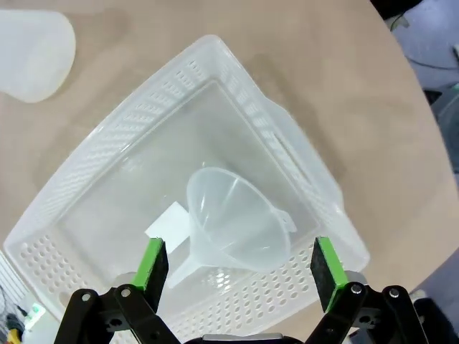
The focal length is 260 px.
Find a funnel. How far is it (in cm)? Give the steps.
Pixel: (237, 225)
Edges: (190, 226), (290, 247)
Size in pixels = sqrt((290 - 190)**2 + (247 - 226)**2) = 102 px
Physical size ~ 10.7 cm
Distance = focal length * physical size / size in pixels = 260 * 10.7 / 102 = 27.3 cm
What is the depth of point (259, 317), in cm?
21.2
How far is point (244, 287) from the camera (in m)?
0.27
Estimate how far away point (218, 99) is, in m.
0.24
